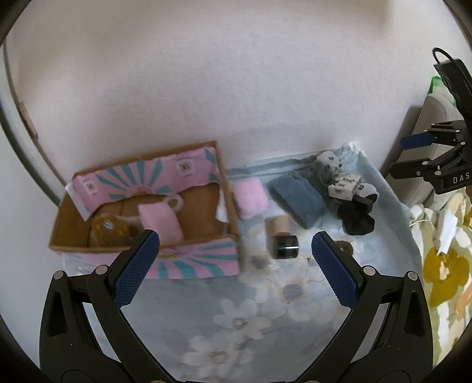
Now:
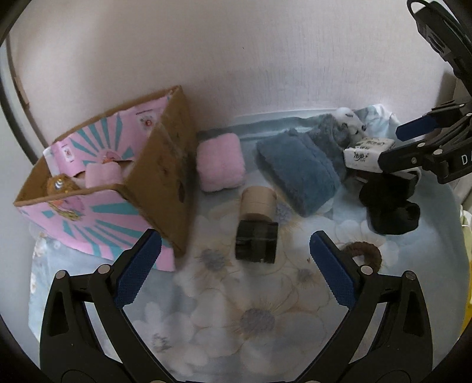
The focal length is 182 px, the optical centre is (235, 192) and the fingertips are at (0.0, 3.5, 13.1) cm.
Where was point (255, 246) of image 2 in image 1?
[287, 252]
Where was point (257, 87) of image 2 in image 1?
[269, 139]
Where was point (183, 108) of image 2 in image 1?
[219, 157]
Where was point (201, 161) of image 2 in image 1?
[238, 199]
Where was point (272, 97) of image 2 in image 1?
[278, 145]
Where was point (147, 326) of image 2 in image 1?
[225, 314]
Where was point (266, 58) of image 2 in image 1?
[278, 119]
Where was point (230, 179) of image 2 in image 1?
[259, 209]
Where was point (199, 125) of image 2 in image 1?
[224, 165]
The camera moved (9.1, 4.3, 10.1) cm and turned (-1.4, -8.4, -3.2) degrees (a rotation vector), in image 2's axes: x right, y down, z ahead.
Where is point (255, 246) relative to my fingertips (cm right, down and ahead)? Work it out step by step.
In image 1: (287, 252)
Lens distortion: too large to triangulate
Estimated depth ~ 14.2 cm
Right of the camera ~ 1.6 cm
Down from the camera ~ 4.4 cm
Offset = (right, down, depth) - fingertips = (1.6, 4.4, 14.2) - (0.0, 3.5, 13.1) = (1.6, 0.9, 1.1) cm
Between the fingers? maybe
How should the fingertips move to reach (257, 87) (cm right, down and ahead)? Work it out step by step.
In image 1: (269, 139)
Lens distortion: too large to triangulate
Estimated depth ~ 23.5 cm
Right of the camera ~ 3.3 cm
Down from the camera ~ -15.5 cm
Offset = (right, down, depth) - fingertips = (3.3, -15.5, 23.5) - (0.0, 3.5, 13.1) = (3.3, -19.0, 10.4) cm
Between the fingers? no
